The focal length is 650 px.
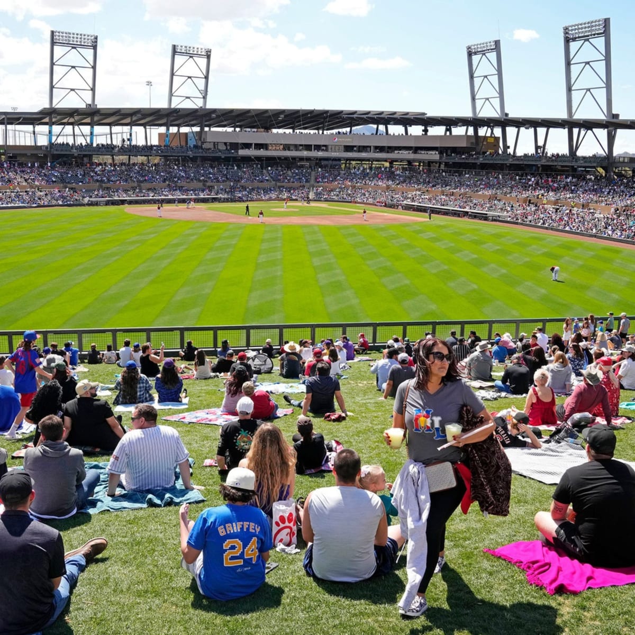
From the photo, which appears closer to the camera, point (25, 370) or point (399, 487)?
point (399, 487)

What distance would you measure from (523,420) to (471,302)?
77.3 ft

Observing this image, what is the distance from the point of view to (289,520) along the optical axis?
645 centimetres

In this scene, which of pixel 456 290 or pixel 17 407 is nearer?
pixel 17 407

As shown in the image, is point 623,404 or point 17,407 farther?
point 623,404

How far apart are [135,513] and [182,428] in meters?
3.81

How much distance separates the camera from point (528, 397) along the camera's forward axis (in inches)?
426

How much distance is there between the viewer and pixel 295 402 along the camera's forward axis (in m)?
13.1

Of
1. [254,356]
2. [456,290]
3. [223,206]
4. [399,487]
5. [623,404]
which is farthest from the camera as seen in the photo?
[223,206]

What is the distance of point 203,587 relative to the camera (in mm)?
5453

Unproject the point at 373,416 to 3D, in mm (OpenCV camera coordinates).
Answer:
(1023, 1818, 11961)

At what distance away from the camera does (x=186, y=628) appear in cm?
500

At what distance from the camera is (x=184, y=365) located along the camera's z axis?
61.2 feet

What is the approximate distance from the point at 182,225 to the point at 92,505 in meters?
50.5

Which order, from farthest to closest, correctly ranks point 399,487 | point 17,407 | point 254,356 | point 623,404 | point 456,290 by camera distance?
point 456,290
point 254,356
point 623,404
point 17,407
point 399,487

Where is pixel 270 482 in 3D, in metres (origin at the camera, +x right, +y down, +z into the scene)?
(-0.47, 1.65, 6.55)

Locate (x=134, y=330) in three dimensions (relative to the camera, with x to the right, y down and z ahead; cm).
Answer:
(-599, 42, 2138)

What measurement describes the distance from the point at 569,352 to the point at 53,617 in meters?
14.5

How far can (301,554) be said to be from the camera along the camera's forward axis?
20.7 ft

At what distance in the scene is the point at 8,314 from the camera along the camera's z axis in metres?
28.5

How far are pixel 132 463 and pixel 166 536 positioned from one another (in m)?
1.35

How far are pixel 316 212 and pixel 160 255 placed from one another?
31.0 m

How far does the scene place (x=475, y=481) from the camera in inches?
216
